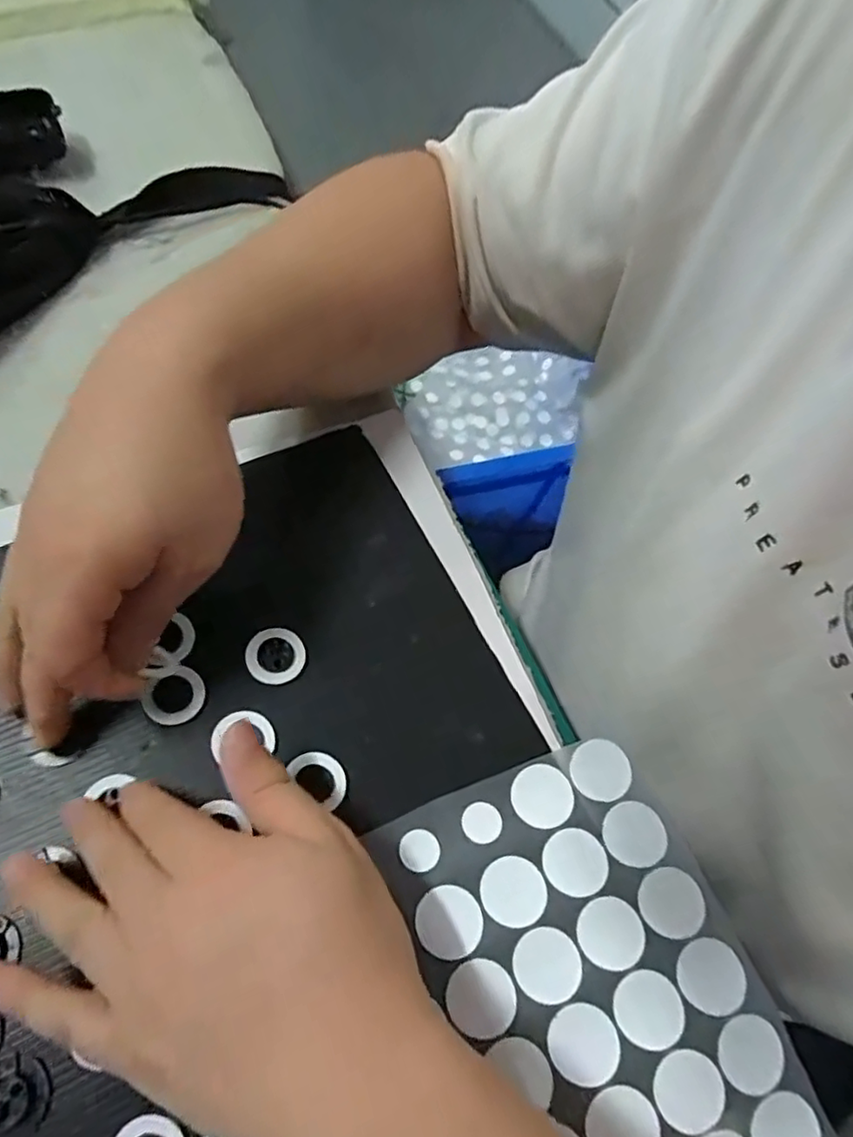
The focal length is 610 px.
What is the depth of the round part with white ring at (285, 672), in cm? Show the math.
Opposite edges: (244, 656), (307, 656)
Real size ≈ 3.0 cm
Apparent size = 307 - 244 = 63 px
Distance from the camera = focal length · real size / apparent size = 610 · 3.0 / 63 = 29.0 cm
